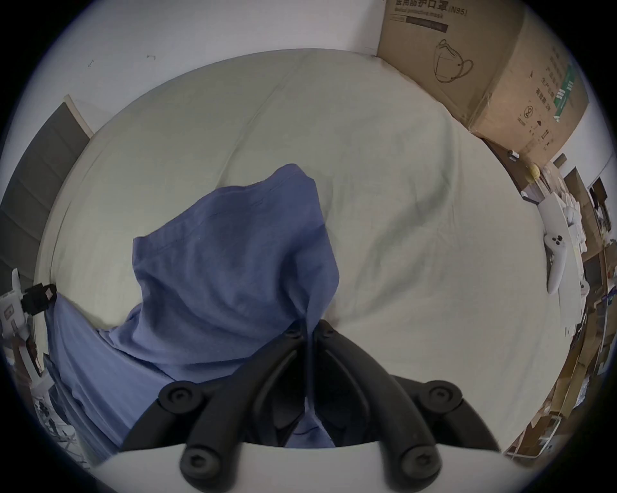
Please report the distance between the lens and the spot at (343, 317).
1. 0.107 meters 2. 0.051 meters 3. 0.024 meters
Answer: 1
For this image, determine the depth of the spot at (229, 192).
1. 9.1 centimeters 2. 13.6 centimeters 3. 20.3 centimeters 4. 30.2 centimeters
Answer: 2
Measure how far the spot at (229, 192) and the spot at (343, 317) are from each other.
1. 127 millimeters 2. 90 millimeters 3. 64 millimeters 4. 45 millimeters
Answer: 1
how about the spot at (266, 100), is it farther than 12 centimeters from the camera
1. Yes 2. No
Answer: 1
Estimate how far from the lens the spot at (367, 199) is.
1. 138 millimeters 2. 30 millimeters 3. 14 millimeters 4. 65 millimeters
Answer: 1
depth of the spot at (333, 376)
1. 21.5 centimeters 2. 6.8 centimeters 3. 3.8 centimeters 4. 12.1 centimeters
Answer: 2
